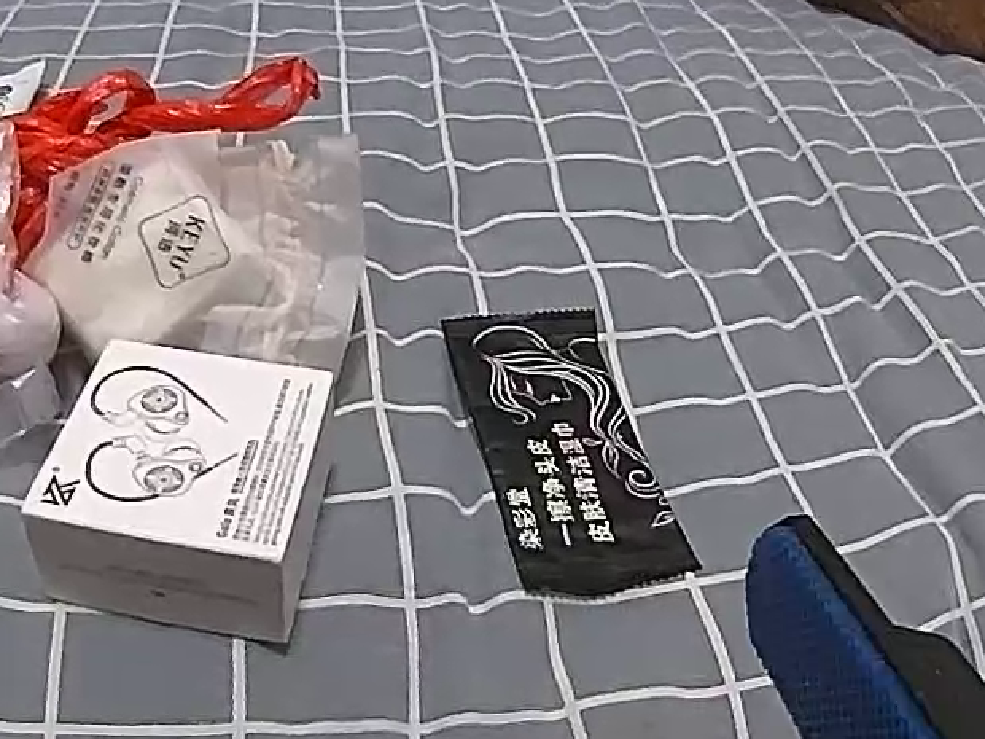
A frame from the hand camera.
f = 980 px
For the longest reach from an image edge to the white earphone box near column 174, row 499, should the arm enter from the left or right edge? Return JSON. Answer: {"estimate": "right"}
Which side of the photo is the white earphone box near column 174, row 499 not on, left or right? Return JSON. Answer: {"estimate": "right"}
